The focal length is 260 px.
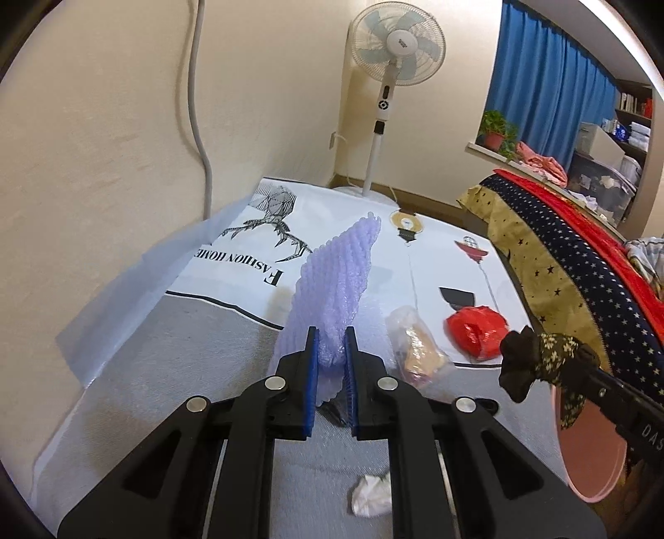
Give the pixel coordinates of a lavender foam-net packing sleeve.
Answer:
(336,286)

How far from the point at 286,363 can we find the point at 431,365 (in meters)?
0.163

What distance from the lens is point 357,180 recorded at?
57.11 inches

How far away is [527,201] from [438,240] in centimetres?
49.7

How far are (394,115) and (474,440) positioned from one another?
1482 millimetres

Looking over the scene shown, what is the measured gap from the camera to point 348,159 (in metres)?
1.394

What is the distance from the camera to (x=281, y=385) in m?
0.076

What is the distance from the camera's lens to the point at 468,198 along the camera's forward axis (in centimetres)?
100.9

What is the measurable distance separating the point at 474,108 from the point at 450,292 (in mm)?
1373

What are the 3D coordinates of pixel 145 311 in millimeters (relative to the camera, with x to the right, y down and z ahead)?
(-195, 43, 214)

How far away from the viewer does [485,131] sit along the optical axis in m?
1.314

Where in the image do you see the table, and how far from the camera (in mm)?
[137, 398], 144 mm

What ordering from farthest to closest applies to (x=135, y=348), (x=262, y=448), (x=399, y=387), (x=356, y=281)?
(x=135, y=348), (x=356, y=281), (x=399, y=387), (x=262, y=448)

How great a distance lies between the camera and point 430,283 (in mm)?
330

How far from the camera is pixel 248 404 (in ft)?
0.221

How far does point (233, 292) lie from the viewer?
0.256m

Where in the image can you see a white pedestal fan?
[396,46]

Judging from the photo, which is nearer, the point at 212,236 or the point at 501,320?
the point at 501,320

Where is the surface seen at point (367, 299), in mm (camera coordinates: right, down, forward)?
(40, 33, 288)

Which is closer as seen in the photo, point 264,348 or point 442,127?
point 264,348

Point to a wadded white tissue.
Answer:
(372, 496)
